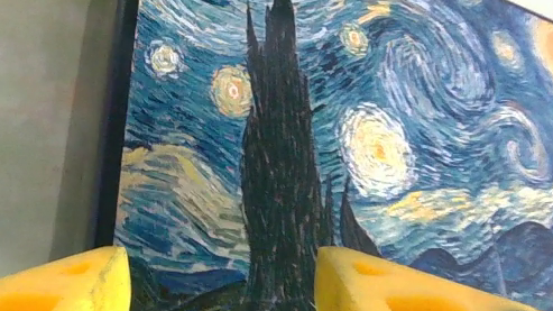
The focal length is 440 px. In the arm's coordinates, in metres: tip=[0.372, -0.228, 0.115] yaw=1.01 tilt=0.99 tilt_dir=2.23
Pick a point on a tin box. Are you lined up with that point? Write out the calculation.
Tin box: pixel (361, 148)
Spot straight below the gripper: (195, 244)
Gap right in the picture ≈ 0.056 m
Gap up in the picture ≈ 0.031 m
Picture right, in the arm's axes = (cos(yaw), sin(yaw)) = (cos(1.01), sin(1.01)) = (0.532, 0.847)
Picture up, in the arm's axes = (-sin(yaw), cos(yaw)) = (-0.847, 0.532)
Move = gap right · picture right + gap up · picture up = 0.056 · (0.532, 0.847) + 0.031 · (-0.847, 0.532) = (0.004, 0.064) m
Goal = tip + move = (0.372, -0.228) + (0.004, 0.064) = (0.376, -0.164) m
Length of the move = √(0.004² + 0.064²) = 0.064 m
Lined up (within 0.02 m)? 0.064 ≥ 0.02, so no
